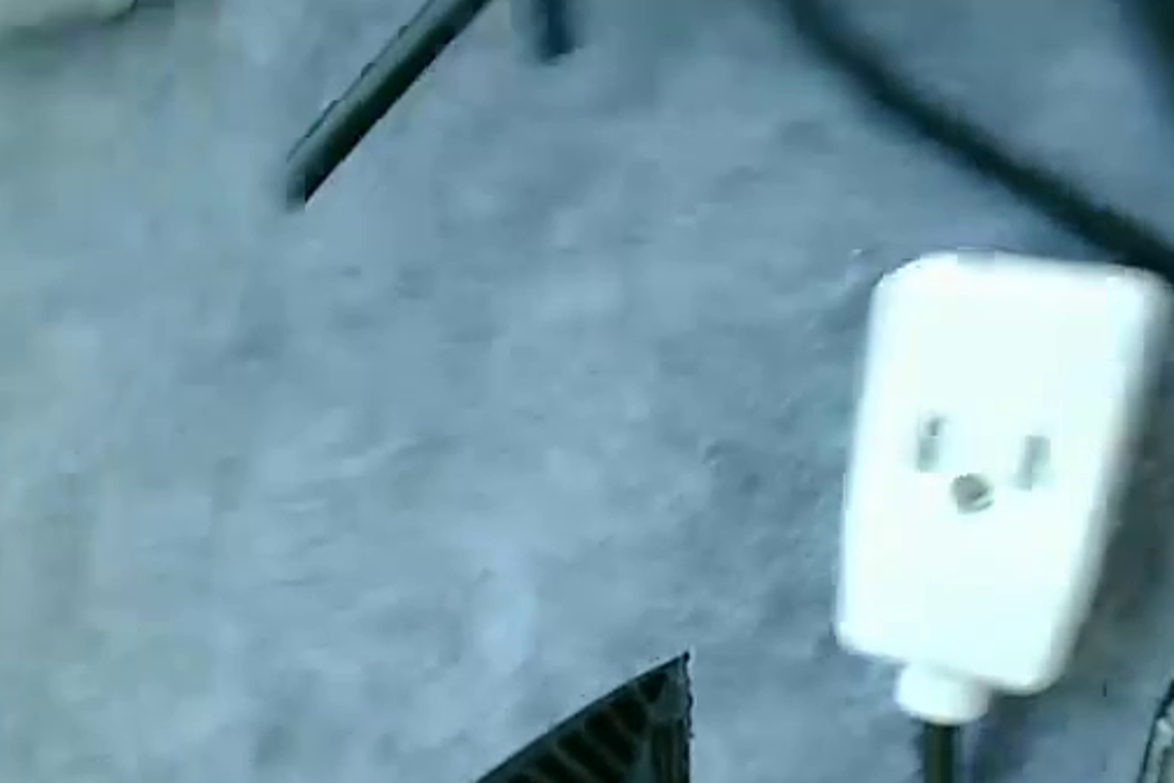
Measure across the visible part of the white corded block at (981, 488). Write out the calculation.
Real size: about 3.0 cm
Opposite edges: (851, 470), (1114, 507)
Apparent size = sqrt((1114 - 851)^2 + (507 - 470)^2) = 266 px
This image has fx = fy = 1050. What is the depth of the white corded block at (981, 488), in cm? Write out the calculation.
Depth = focal length * real size / apparent size = 1050 * 3.0 / 266 = 11.8 cm
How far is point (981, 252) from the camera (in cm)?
14.3
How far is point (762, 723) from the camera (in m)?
0.164
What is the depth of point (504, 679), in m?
0.177
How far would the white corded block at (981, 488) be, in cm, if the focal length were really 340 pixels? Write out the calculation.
Depth = focal length * real size / apparent size = 340 * 3.0 / 266 = 3.8 cm
